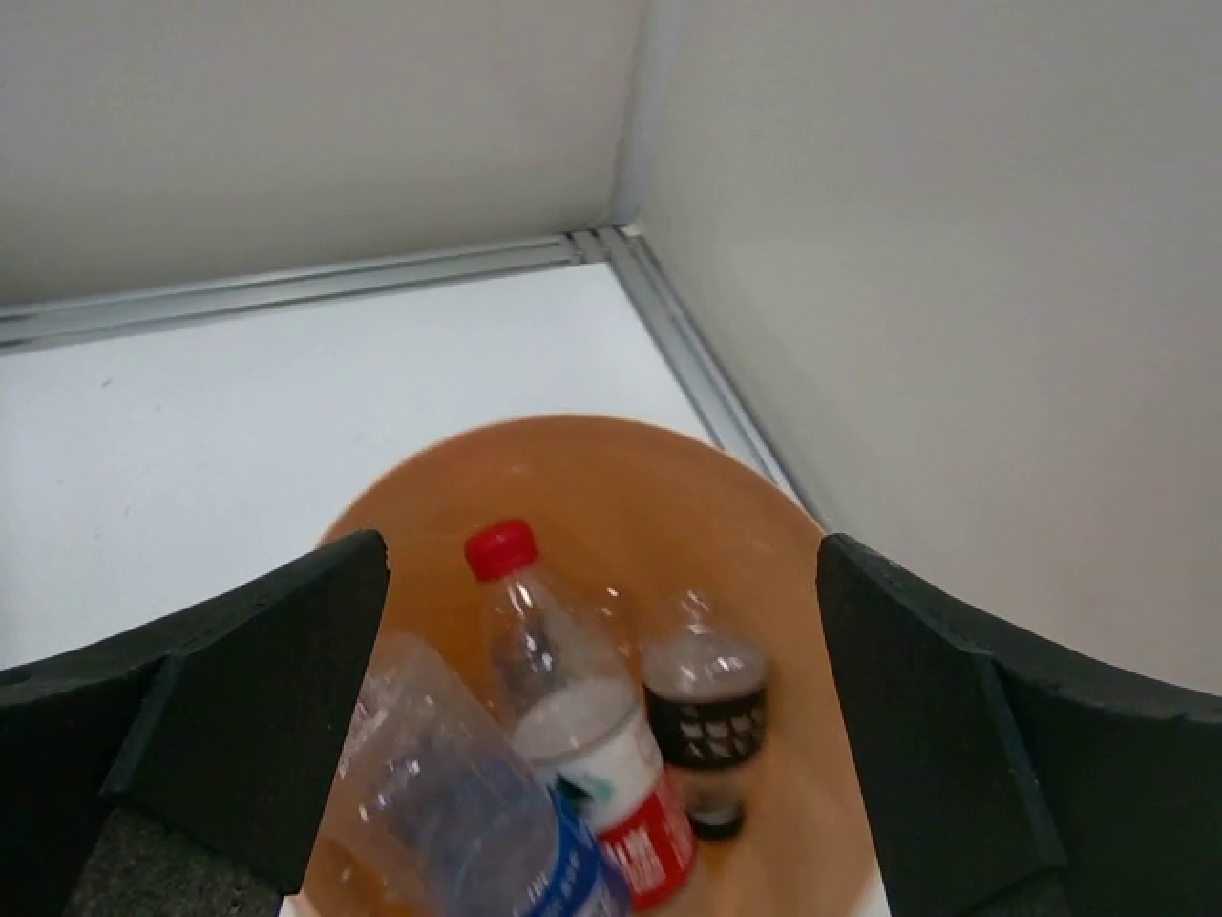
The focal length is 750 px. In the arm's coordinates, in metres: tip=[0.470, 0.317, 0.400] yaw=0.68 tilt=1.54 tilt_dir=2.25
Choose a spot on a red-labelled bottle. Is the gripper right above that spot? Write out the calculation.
Red-labelled bottle: pixel (566, 705)
Where the gripper would land: (521, 782)
Offset right in the picture ≈ 0.020 m
Offset up in the picture ≈ 0.049 m
Picture right, in the arm's axes = (cos(yaw), sin(yaw)) = (cos(0.68), sin(0.68)) = (0.778, 0.629)
Picture up, in the arm's axes = (-sin(yaw), cos(yaw)) = (-0.629, 0.778)
Move = offset right × picture right + offset up × picture up = 0.020 × (0.778, 0.629) + 0.049 × (-0.629, 0.778) = (-0.015, 0.051) m
New position = tip + move = (0.470, 0.317) + (-0.015, 0.051) = (0.455, 0.368) m
Distance to move = √((-0.015)² + 0.051²) = 0.053 m
Lined up (within 0.02 m)? 0.053 ≥ 0.02, so no
